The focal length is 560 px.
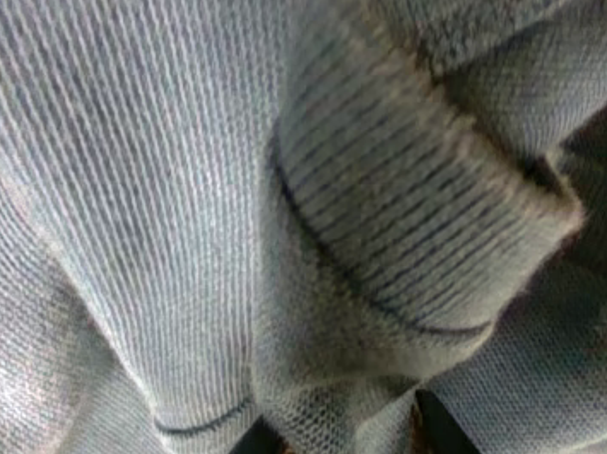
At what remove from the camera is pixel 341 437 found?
0.08 m

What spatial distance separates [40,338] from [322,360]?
0.172 feet

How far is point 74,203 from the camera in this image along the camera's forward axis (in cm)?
7.6

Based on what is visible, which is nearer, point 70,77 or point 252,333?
point 70,77

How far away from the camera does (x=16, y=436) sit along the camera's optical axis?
108 millimetres

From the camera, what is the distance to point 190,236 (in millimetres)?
83

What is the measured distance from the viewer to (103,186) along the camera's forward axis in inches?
2.96

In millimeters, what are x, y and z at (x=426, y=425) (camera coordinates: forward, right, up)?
(77, 18, -28)

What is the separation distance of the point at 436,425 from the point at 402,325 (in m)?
0.01

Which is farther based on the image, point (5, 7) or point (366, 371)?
point (366, 371)

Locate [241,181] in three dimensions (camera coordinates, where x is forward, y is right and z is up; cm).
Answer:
(7.8, -0.8, 0.6)

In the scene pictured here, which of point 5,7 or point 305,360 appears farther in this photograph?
point 305,360

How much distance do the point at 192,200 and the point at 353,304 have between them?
2.7 cm

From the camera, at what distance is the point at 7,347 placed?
9.9cm

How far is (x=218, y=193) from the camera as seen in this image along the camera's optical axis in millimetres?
79

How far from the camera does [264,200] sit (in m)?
0.08

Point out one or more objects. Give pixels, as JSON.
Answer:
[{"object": "ribbed cloth", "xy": [378, 219]}]
